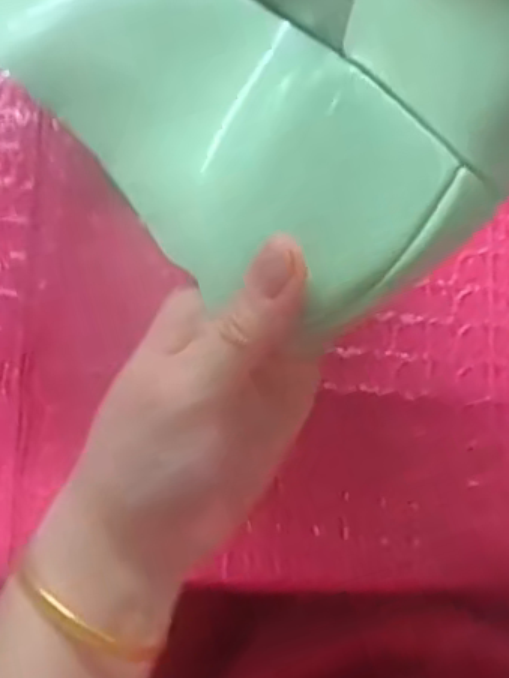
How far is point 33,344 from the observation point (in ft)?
1.134

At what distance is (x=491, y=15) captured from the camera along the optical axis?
0.205m

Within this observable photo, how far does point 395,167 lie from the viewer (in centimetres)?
21.3

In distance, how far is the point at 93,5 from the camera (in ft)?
0.820

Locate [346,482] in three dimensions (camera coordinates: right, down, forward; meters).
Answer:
(0.036, 0.058, 0.352)

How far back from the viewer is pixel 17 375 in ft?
1.125

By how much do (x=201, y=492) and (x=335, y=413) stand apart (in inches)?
5.13

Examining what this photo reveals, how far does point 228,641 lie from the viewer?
455 millimetres

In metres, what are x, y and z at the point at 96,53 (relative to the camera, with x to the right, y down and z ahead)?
(-0.047, -0.084, 0.246)

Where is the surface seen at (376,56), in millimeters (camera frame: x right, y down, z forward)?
(29, -69, 211)

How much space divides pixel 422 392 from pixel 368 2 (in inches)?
7.42

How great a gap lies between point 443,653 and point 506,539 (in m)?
0.169

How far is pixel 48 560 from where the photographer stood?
24.4 centimetres

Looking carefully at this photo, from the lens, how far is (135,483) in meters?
0.231

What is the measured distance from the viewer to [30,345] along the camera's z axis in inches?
13.61

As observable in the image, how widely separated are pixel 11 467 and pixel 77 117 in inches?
6.06

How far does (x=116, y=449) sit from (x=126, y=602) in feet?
0.157
